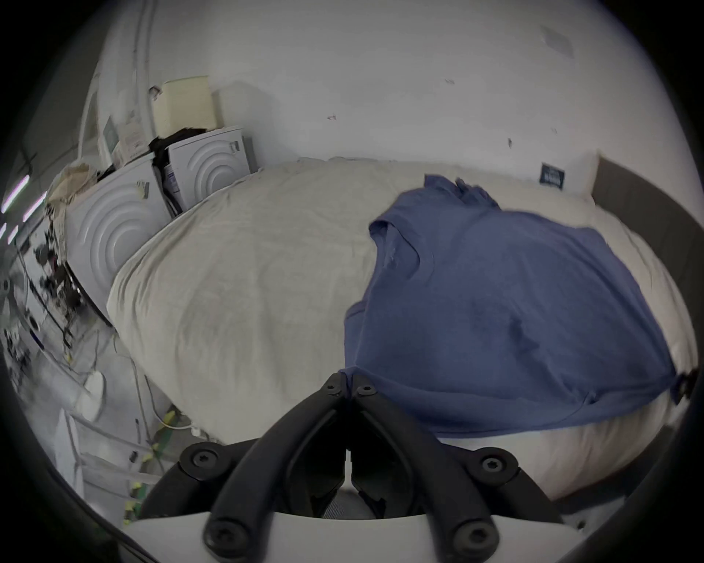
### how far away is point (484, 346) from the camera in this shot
16.3 cm

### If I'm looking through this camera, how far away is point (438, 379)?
14.9 cm

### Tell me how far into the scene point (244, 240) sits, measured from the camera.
37.2 cm

